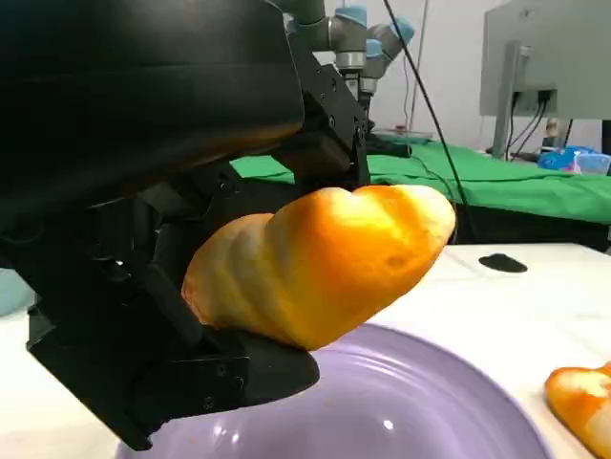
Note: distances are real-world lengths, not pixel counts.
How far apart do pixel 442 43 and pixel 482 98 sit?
47.4cm

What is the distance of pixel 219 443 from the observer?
0.647ft

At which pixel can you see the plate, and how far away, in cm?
(410, 410), 22.6 cm

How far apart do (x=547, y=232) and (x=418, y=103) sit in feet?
3.942

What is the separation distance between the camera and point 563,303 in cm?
38.6

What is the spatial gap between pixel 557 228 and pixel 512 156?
0.767 metres

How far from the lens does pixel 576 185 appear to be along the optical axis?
576 mm

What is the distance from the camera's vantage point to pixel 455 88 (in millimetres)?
1667

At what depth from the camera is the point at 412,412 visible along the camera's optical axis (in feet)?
0.737

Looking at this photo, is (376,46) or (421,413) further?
(376,46)

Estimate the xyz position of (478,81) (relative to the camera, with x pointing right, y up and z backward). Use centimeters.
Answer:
(75.2, 66.8, -166.6)

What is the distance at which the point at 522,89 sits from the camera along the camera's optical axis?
1069mm

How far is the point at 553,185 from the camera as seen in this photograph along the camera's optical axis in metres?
0.577

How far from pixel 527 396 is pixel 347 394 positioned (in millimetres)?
121

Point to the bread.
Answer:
(324, 257)

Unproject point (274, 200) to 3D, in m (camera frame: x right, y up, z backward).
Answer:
(-0.049, 0.042, -0.511)

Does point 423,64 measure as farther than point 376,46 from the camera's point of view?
Yes

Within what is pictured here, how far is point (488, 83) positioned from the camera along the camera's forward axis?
1.231 metres

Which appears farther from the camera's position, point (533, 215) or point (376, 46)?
point (376, 46)
